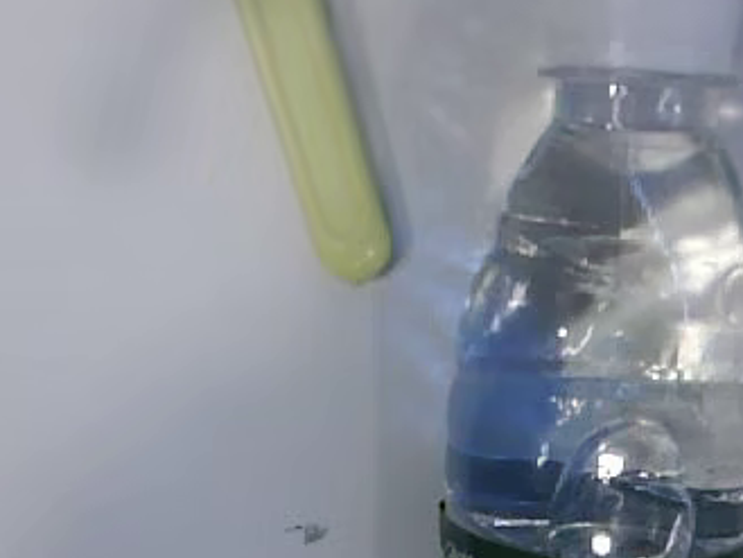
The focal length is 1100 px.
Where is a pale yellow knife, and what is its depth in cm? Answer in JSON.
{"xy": [324, 143], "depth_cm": 21.2}
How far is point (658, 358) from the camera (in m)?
0.18
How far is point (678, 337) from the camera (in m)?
0.18
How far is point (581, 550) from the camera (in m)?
0.18
